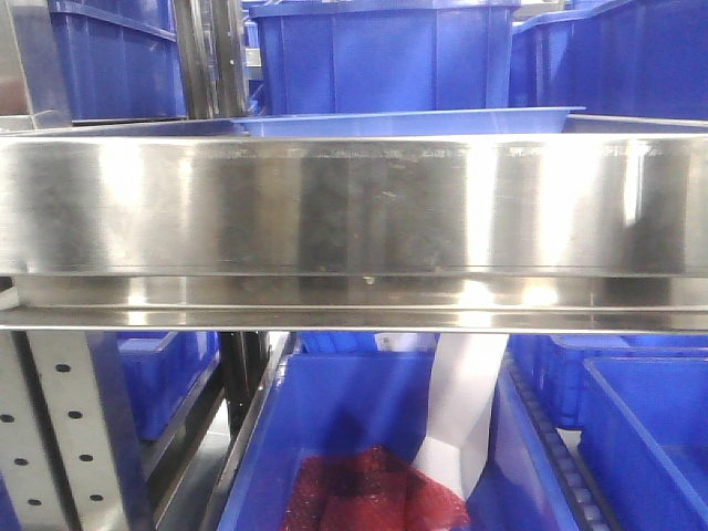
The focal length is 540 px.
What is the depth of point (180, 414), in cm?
101.1
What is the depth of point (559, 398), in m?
0.977
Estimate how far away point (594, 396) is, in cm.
85.6
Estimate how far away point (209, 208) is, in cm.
26.8
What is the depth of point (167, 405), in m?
0.969
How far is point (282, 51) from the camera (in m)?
0.726
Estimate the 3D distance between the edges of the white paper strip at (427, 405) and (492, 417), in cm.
10.7
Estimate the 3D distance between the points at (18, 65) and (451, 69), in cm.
52.7
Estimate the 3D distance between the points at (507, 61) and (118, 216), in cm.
62.2
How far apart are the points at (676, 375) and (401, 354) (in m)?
0.446
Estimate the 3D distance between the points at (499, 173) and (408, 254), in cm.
5.8
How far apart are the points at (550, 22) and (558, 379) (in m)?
0.601
